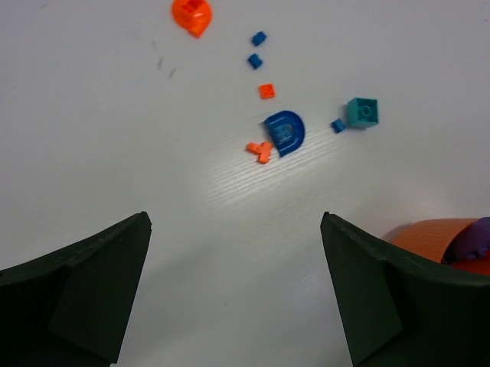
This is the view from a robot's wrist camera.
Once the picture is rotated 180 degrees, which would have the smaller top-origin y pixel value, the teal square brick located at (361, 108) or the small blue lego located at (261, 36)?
the teal square brick
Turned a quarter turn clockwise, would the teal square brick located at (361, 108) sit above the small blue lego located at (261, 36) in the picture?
no
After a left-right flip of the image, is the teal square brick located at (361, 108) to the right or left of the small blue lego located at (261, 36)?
left
